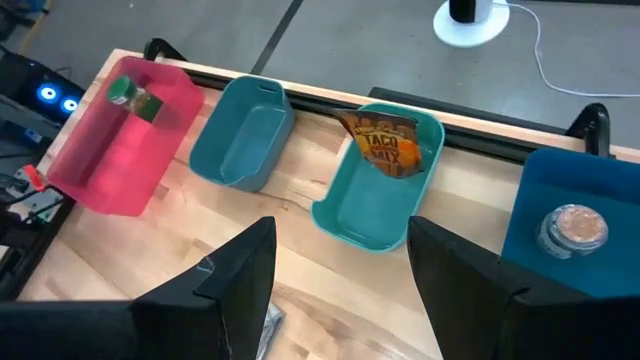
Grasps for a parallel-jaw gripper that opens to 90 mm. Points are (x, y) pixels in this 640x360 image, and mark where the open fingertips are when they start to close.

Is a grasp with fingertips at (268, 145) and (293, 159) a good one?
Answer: Yes

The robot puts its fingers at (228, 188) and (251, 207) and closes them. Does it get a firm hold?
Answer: No

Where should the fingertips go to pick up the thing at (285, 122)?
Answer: [[260, 153], [285, 177]]

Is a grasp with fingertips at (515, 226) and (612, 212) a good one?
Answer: Yes

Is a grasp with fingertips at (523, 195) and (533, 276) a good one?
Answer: No

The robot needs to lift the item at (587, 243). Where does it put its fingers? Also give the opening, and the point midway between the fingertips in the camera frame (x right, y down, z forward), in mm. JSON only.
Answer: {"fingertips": [[538, 206], [598, 264]], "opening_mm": 62, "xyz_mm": [217, 48, 281]}

